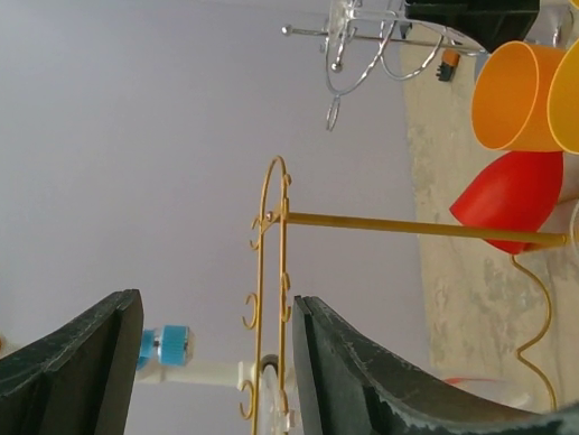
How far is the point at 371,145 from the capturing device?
92.8 cm

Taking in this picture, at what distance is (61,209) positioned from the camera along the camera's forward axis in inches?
29.95

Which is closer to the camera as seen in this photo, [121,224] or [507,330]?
[507,330]

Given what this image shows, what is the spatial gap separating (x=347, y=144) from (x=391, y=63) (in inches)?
8.75

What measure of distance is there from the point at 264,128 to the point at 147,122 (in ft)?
0.70

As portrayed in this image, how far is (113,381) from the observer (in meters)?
0.11

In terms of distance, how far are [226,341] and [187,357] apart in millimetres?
316

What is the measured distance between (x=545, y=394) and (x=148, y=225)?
593 mm

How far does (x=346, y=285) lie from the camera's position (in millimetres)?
819

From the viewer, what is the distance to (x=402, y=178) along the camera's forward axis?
3.004ft

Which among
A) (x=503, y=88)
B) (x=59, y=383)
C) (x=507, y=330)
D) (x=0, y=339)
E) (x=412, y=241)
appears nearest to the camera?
(x=59, y=383)

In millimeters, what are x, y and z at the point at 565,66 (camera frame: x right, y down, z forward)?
(180, -99, 336)

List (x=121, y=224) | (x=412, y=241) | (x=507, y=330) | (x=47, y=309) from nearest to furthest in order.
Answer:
(x=507, y=330)
(x=47, y=309)
(x=121, y=224)
(x=412, y=241)

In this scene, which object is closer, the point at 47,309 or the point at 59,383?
the point at 59,383

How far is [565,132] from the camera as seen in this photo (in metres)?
0.34

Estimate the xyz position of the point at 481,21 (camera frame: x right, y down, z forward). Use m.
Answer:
(0.161, -0.165, 0.426)

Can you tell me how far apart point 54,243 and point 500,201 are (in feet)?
2.09

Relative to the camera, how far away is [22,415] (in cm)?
6.3

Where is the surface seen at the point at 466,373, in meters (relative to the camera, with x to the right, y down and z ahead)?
(0.245, 0.219, 0.692)

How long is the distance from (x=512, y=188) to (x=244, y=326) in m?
0.44

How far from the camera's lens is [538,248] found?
1.682ft

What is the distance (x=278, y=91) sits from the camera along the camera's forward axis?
928 millimetres

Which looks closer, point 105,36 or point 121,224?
point 121,224
